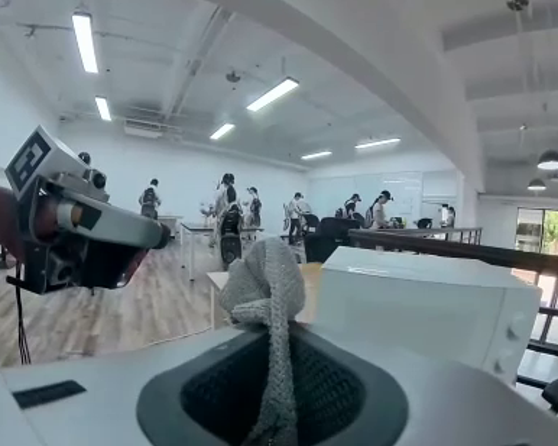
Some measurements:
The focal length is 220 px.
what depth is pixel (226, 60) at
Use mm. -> 3157 millimetres
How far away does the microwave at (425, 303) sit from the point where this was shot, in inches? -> 13.8 inches
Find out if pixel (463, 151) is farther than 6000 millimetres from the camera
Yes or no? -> No
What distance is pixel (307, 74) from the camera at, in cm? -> 352.0 centimetres
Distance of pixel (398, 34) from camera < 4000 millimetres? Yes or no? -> Yes
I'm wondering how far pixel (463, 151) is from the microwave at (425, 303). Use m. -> 4.123 metres
